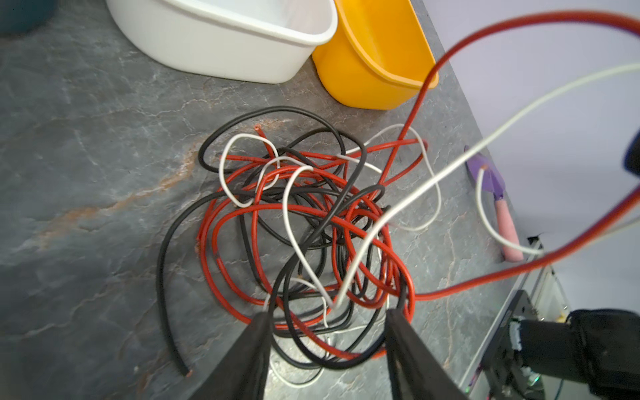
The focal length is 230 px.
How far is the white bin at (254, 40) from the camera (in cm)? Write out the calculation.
Physical size ≈ 13.4 cm
Opposite edges: (131, 41), (327, 41)
Size in the image = 327 - 131 = 196 px
Distance = focal length × physical size / size in the image = 230 × 13.4 / 196 = 15.7 cm
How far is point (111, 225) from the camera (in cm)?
12.6
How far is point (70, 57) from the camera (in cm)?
13.7
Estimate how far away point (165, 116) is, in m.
0.157
